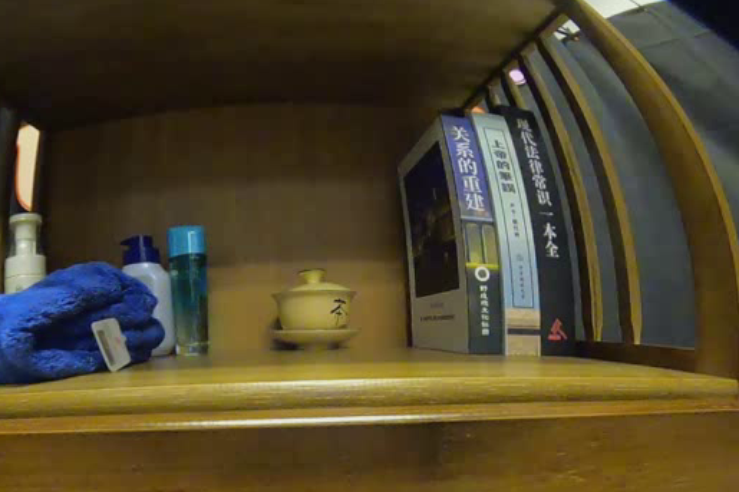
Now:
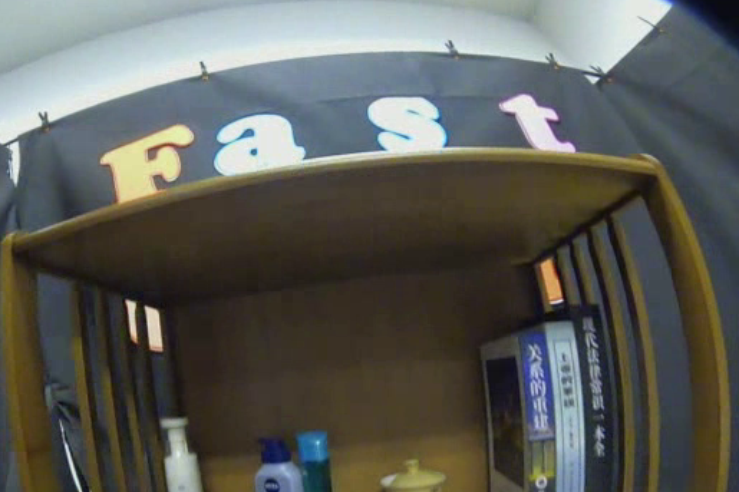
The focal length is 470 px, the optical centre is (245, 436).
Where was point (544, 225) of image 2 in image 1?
[466, 45]
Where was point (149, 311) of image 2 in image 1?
[28, 128]
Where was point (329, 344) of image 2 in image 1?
[221, 161]
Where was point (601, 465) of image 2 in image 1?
[558, 271]
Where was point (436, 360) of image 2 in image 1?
[347, 183]
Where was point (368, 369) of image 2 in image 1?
[263, 186]
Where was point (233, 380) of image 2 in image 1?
[106, 200]
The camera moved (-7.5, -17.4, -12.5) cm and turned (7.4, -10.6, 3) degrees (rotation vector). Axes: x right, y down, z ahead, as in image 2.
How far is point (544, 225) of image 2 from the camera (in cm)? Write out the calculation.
In image 1: (466, 45)
Lens distortion: too large to triangulate
Depth by eye ≈ 39.5 cm
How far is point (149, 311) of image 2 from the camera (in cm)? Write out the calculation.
In image 1: (28, 128)
Lens distortion: too large to triangulate
Depth by eye ≈ 65.0 cm
